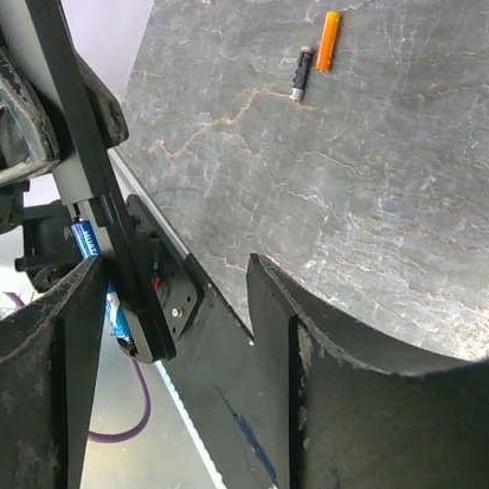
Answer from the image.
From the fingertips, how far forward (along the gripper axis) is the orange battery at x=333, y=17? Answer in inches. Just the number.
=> 9.5
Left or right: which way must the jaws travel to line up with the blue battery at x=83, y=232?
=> left
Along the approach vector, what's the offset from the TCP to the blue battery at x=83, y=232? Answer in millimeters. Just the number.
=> 8
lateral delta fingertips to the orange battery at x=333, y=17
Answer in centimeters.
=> right by 11.7
